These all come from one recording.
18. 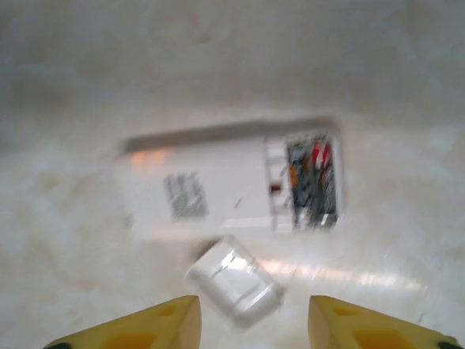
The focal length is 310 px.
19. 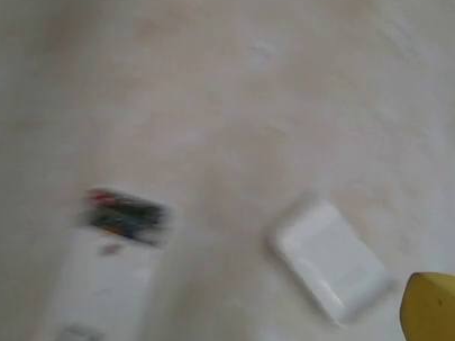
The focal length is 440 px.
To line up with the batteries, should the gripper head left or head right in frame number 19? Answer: left
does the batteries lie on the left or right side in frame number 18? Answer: right
